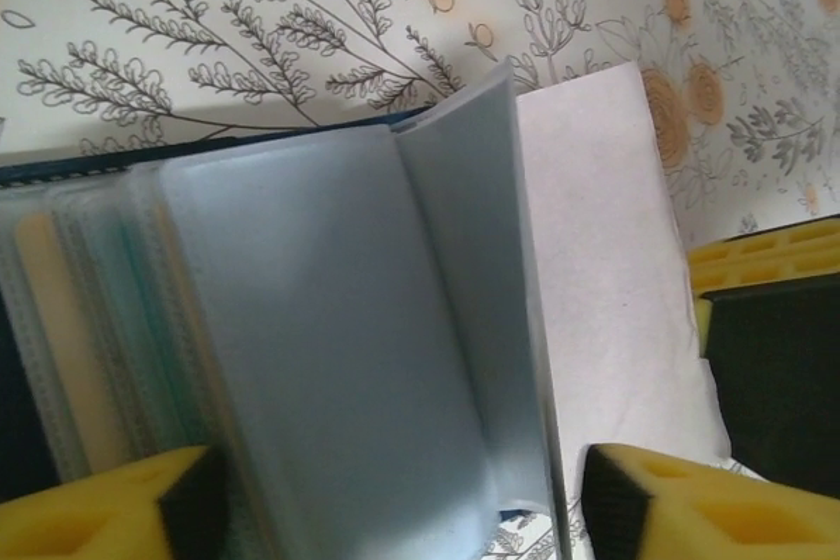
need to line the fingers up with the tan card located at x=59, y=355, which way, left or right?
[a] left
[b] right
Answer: [a]
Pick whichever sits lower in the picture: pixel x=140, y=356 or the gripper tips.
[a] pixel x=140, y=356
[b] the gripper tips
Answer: [b]
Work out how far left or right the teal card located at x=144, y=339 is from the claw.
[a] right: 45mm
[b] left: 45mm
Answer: [b]
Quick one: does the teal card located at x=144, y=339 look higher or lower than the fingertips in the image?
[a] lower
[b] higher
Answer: [b]
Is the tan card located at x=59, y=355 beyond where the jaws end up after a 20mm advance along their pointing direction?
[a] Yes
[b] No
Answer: [b]
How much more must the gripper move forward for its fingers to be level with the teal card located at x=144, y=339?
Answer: 10mm.
